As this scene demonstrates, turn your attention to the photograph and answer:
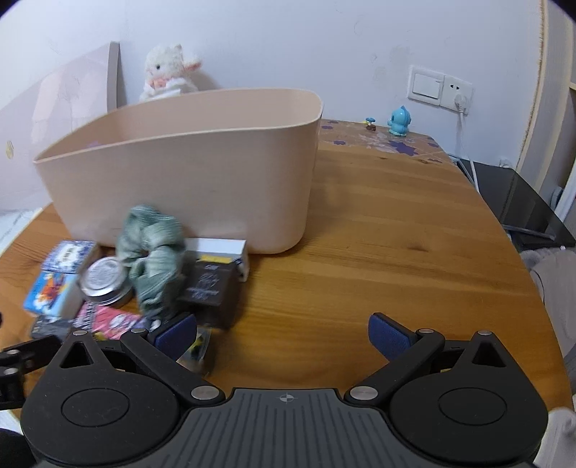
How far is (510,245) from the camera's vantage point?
0.259 m

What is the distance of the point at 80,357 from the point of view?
6.7 cm

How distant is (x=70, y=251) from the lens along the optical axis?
0.211 metres

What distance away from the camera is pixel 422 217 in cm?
29.4

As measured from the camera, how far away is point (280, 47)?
493mm

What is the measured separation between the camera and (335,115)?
59.5 cm

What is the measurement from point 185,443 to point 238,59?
0.710 m

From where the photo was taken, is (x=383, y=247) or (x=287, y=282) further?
(x=383, y=247)

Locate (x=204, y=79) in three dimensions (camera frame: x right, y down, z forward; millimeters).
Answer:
(-216, -451, 562)

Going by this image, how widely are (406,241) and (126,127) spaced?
0.411 metres

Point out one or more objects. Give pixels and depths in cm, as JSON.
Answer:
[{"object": "dark box", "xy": [212, 288], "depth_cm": 17.5}]

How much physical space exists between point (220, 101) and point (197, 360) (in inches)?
12.24

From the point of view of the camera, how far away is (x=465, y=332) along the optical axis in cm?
17.8

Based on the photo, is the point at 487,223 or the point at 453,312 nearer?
the point at 453,312

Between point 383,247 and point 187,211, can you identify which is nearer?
point 187,211

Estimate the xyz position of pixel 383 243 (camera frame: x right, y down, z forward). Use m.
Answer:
(0.095, -0.010, 0.257)

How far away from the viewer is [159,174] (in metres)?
0.169

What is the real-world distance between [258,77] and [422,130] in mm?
431
